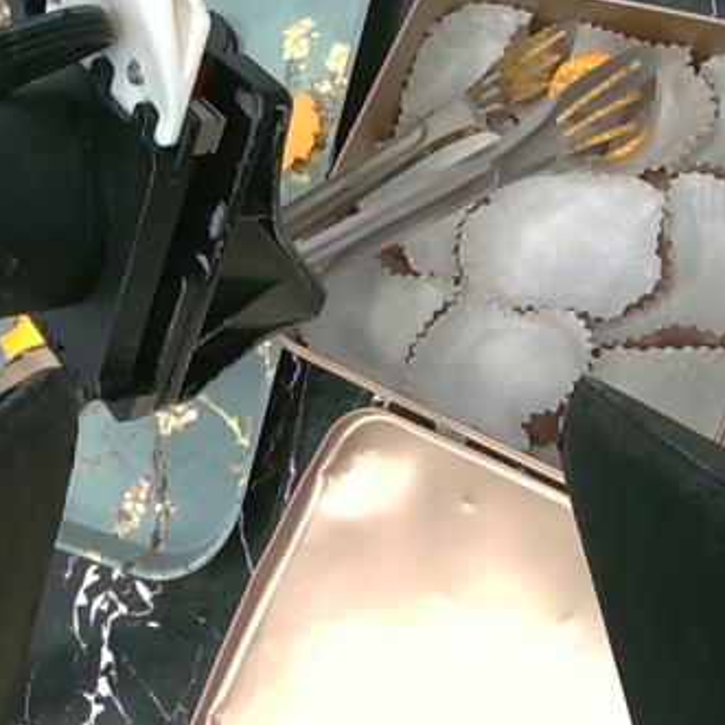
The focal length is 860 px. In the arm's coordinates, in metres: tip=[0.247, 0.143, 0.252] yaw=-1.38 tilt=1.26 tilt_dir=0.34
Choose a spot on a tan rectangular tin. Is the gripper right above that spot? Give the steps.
Tan rectangular tin: pixel (415, 653)
Where the gripper would land: (564, 512)
Gap right in the image ≈ -0.067 m
Gap up in the image ≈ -0.055 m
Image right, in the arm's axes = (cos(yaw), sin(yaw)) = (cos(-1.38), sin(-1.38)) = (0.190, -0.982)
Image up, in the arm's axes = (-sin(yaw), cos(yaw)) = (0.982, 0.190)
Move = gap right · image right + gap up · image up = -0.067 · (0.190, -0.982) + (-0.055) · (0.982, 0.190) = (-0.067, 0.055) m
New position = tip + move = (0.247, 0.143) + (-0.067, 0.055) = (0.180, 0.198) m
Length of the move = √((-0.067)² + 0.055²) = 0.087 m
Lined up (within 0.02 m)? 0.087 ≥ 0.02, so no
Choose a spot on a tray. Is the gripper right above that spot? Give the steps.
Tray: pixel (712, 36)
Where the gripper would land: (564, 512)
Gap right in the image ≈ 0.085 m
Gap up in the image ≈ 0.173 m
Image right, in the arm's axes = (cos(yaw), sin(yaw)) = (cos(-1.38), sin(-1.38)) = (0.190, -0.982)
Image up, in the arm's axes = (-sin(yaw), cos(yaw)) = (0.982, 0.190)
Move = gap right · image right + gap up · image up = 0.085 · (0.190, -0.982) + 0.173 · (0.982, 0.190) = (0.186, -0.051) m
New position = tip + move = (0.247, 0.143) + (0.186, -0.051) = (0.433, 0.092) m
Length of the move = √(0.186² + (-0.051)²) = 0.193 m
Lined up (within 0.02 m)? 0.193 ≥ 0.02, so no
